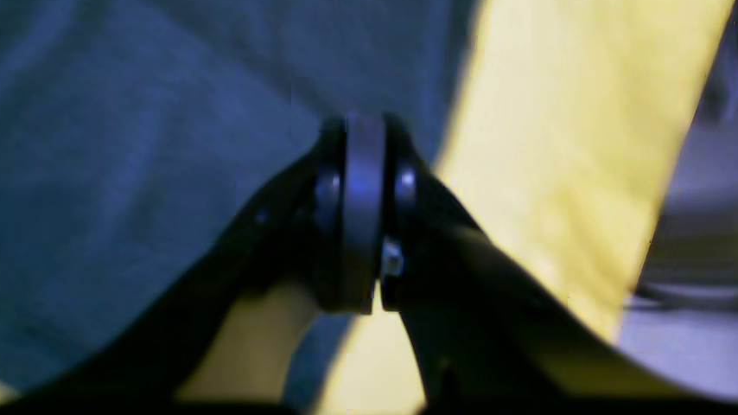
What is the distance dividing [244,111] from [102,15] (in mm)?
91

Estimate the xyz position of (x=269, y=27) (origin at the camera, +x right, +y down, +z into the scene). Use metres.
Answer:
(-0.062, -0.111, 0.281)

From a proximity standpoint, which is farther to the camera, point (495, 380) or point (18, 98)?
point (18, 98)

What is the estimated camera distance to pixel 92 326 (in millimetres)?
213

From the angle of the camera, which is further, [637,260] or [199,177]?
[637,260]

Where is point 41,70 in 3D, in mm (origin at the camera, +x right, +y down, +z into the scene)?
(-163, -68, 223)

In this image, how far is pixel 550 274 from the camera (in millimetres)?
303

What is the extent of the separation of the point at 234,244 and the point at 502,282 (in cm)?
4.4

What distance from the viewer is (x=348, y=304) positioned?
108mm

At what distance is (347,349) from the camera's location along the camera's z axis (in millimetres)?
271

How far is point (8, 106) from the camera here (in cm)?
21.4

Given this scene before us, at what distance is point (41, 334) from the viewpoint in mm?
207

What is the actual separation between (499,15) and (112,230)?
29.0 cm

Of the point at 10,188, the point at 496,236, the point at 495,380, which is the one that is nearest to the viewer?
the point at 495,380

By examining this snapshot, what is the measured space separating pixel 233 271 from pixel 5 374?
19.8 centimetres

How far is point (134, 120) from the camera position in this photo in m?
0.236

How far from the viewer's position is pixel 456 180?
0.978ft

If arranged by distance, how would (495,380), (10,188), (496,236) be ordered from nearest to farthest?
(495,380), (10,188), (496,236)

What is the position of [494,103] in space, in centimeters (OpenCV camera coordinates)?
(8.6, -7.2, 32.1)

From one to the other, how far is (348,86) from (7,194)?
7.38 inches

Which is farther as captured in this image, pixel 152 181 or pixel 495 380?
pixel 152 181

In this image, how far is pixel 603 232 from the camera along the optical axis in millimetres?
325

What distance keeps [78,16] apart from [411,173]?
0.235 m
